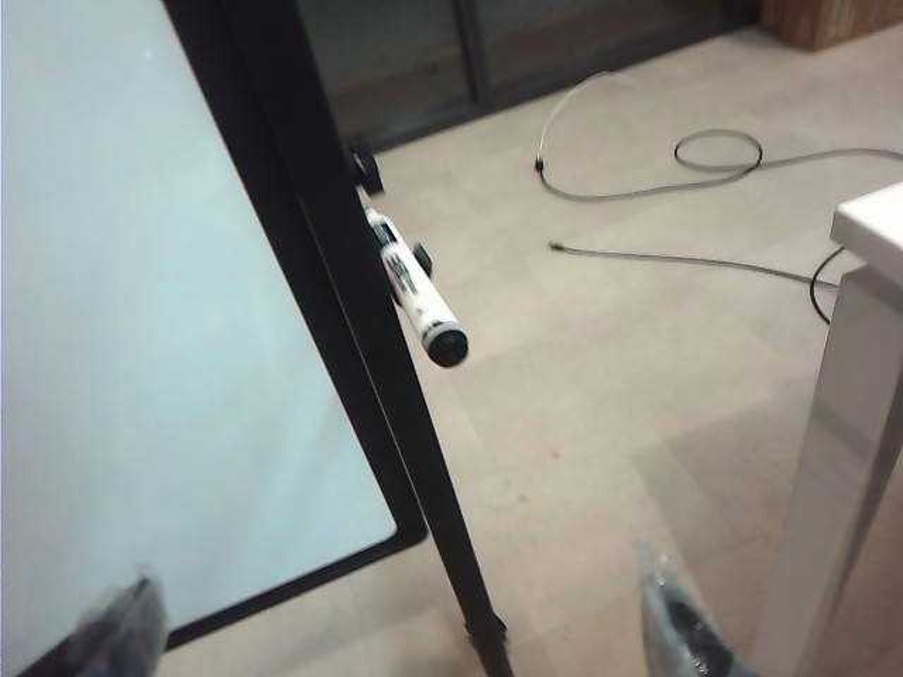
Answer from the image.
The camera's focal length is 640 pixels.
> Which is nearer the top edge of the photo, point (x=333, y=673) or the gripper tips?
the gripper tips
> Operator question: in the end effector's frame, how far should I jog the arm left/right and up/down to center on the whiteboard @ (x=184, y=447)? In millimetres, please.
left: 116 mm, down: 109 mm
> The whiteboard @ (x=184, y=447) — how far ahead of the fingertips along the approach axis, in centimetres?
15.2 cm
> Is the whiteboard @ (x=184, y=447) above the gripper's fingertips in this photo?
yes
